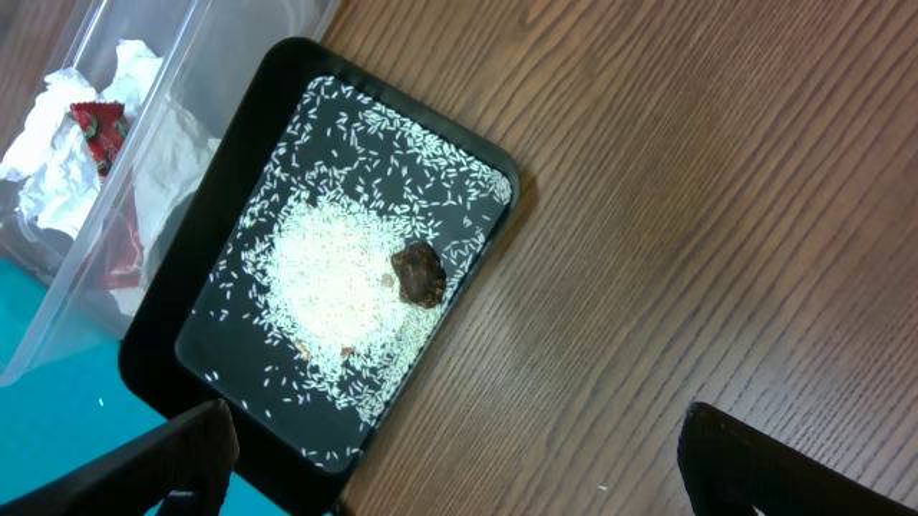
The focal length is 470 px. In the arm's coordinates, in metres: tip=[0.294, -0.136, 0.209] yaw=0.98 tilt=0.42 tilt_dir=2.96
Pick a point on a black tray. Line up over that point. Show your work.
Black tray: at (177, 330)
Going straight down, the gripper lands at: (513, 294)
Gap right in the image ≈ -0.256 m
Gap up in the image ≈ -0.035 m
Image right, in the arm's axes = (cos(yaw), sin(yaw)) = (cos(0.98), sin(0.98)) = (0.557, 0.830)
Image up, in the arm's axes = (-sin(yaw), cos(yaw)) = (-0.830, 0.557)
Move = gap right · image right + gap up · image up = -0.256 · (0.557, 0.830) + (-0.035) · (-0.830, 0.557) = (-0.114, -0.232) m
Goal = tip + move = (0.294, -0.136) + (-0.114, -0.232) = (0.180, -0.368) m
Length of the move = √((-0.114)² + (-0.232)²) = 0.258 m
Already lined up (within 0.02 m)? 0.258 ≥ 0.02, so no
